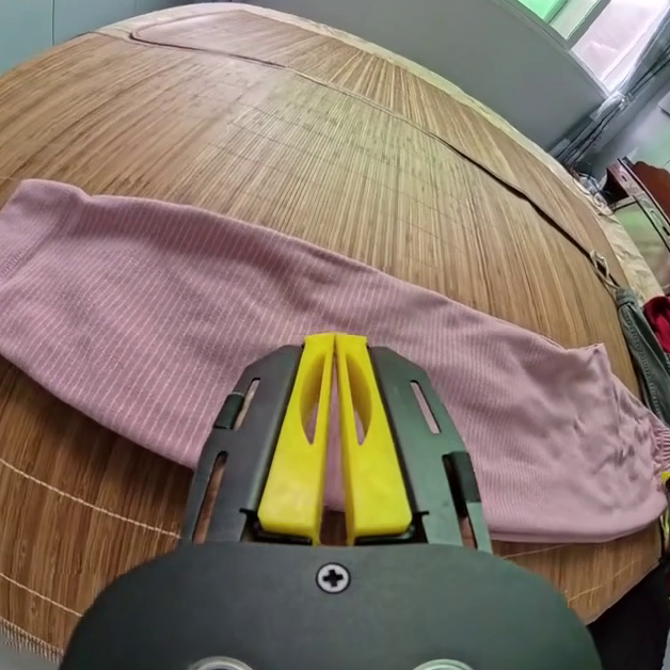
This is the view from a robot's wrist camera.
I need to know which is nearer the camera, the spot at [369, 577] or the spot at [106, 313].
the spot at [369, 577]

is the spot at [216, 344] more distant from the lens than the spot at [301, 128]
no

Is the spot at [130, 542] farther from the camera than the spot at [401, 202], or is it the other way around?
the spot at [401, 202]

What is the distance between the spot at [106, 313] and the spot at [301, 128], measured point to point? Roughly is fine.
approximately 348 mm

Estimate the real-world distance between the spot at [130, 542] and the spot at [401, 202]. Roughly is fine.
approximately 418 mm

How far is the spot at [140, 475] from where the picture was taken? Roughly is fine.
approximately 139 mm

